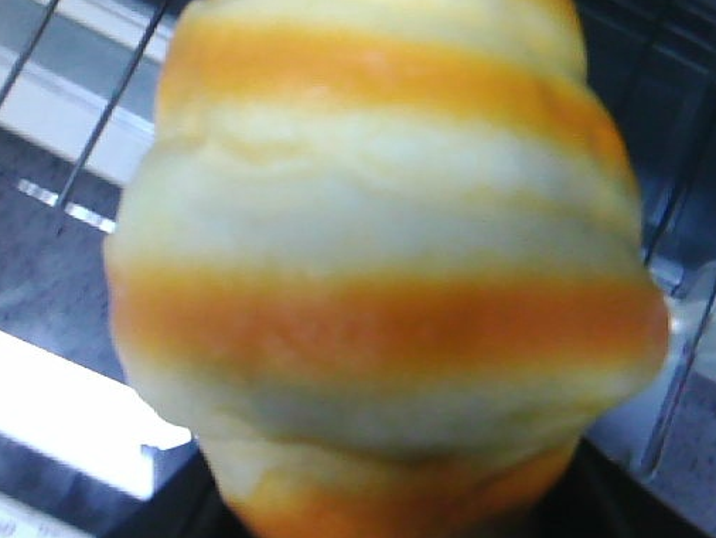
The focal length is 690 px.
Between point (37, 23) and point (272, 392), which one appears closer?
point (272, 392)

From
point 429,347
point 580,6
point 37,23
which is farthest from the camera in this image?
point 580,6

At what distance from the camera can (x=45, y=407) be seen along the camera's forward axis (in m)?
0.227

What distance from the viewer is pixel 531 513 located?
0.085 metres

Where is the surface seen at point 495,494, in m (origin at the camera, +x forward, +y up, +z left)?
(0.082, -0.027, -0.016)

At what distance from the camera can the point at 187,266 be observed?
3.16 inches

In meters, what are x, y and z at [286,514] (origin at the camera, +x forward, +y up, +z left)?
(0.080, -0.028, 0.008)

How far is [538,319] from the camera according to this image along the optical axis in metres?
0.078

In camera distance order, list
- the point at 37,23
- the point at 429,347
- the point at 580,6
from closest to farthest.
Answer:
the point at 429,347, the point at 37,23, the point at 580,6

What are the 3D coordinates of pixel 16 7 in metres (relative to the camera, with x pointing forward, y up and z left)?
(0.208, 0.076, 0.099)

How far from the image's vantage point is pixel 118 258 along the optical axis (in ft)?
0.289

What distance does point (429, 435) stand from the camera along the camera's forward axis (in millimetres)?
78

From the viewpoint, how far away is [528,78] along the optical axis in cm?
8.5

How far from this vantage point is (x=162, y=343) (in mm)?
83

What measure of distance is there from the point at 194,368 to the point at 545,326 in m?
0.040

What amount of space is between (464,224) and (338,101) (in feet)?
0.066

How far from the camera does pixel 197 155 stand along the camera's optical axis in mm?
84

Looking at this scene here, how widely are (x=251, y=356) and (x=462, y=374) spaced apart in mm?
23

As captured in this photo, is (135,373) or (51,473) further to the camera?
(51,473)

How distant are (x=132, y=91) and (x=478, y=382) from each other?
0.550 ft

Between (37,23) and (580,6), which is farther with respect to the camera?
(580,6)

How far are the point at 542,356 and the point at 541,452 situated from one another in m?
0.015
